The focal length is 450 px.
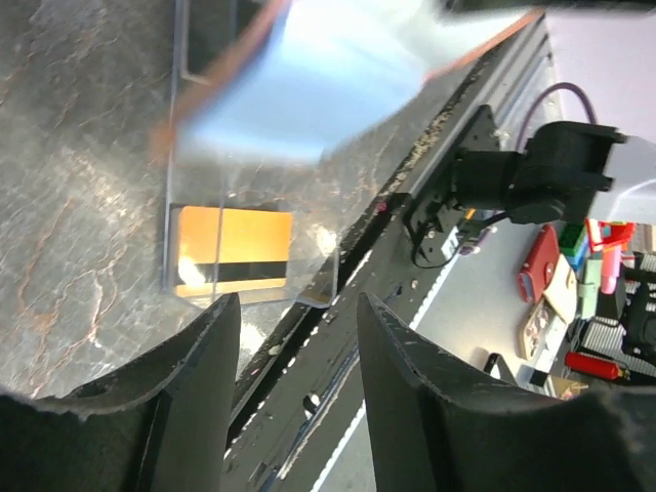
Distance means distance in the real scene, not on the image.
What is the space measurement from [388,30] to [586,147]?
317 mm

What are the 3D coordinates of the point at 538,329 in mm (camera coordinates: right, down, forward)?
(348, 139, 751)

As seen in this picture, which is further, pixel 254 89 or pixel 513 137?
pixel 513 137

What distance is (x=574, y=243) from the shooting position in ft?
2.534

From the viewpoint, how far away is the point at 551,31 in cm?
64.4

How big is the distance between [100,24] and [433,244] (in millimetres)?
362

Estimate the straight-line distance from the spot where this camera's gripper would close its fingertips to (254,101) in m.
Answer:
0.075

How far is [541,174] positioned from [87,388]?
1.361 ft

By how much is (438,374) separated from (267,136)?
0.445ft

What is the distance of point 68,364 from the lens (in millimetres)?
240

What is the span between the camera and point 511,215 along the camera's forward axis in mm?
447

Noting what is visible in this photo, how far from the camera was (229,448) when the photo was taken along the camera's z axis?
330mm

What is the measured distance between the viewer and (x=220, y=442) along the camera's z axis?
0.111m

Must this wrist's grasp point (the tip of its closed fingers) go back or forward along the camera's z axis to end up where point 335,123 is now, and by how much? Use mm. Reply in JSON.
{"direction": "forward", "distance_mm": 49}

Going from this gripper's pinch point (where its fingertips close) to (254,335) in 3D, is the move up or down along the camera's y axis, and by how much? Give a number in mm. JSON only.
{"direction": "down", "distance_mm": 49}

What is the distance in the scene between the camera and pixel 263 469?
358mm

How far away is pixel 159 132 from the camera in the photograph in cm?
25.9

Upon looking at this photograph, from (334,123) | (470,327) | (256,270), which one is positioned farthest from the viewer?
(470,327)

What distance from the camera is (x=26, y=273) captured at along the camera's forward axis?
0.219 metres

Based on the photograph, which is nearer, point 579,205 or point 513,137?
point 579,205

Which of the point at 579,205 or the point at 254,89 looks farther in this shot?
the point at 579,205

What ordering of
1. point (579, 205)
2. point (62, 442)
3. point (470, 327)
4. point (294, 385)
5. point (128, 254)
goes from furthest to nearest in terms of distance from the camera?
1. point (470, 327)
2. point (579, 205)
3. point (294, 385)
4. point (128, 254)
5. point (62, 442)

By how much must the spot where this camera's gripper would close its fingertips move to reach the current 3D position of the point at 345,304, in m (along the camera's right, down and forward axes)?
(0.026, 0.035, 0.256)

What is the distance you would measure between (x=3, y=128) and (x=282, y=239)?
178 millimetres

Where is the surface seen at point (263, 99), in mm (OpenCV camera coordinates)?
(-24, -54, 162)

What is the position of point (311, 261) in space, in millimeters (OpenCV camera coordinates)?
(-14, 13, 365)

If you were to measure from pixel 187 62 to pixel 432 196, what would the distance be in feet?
0.944
